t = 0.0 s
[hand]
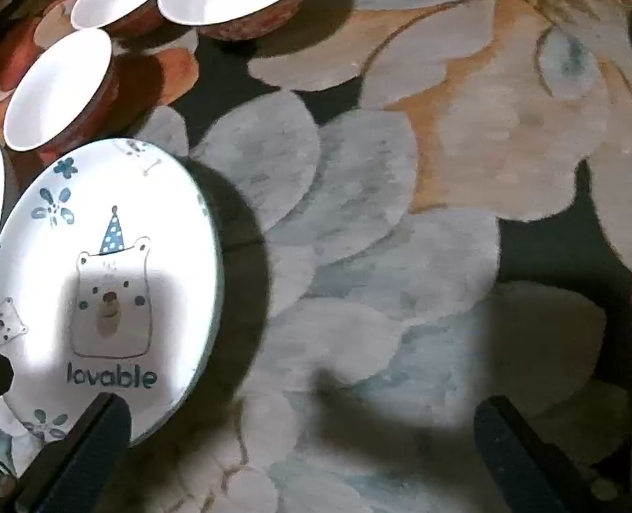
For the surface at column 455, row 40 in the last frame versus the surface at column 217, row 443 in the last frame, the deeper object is the surface at column 455, row 40 in the last frame.
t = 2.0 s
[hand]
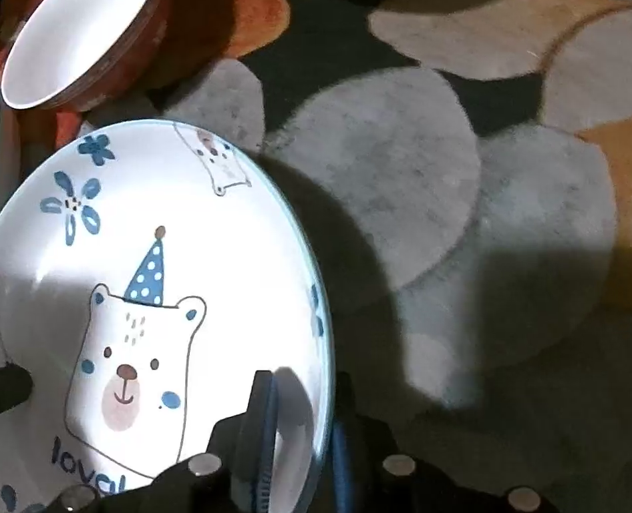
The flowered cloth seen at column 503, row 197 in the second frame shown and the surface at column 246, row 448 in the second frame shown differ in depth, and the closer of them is the surface at column 246, row 448 in the second frame shown.
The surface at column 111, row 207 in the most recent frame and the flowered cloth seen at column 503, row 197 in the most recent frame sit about 158 millimeters from each other.
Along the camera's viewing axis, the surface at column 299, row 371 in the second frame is 116 millimeters out.
